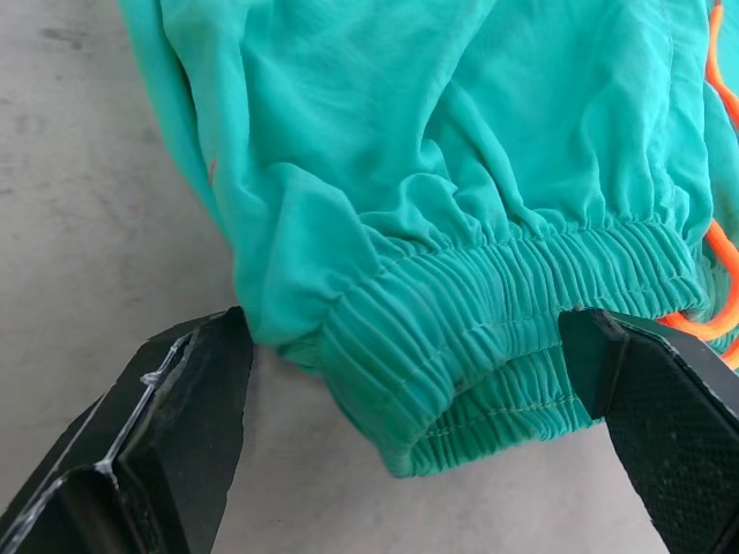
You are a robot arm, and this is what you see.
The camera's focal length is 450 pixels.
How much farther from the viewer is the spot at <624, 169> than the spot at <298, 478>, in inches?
1.0in
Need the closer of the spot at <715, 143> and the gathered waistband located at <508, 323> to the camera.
the gathered waistband located at <508, 323>
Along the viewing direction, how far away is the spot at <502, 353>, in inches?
3.7in
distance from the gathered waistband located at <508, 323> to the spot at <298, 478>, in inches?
2.2in
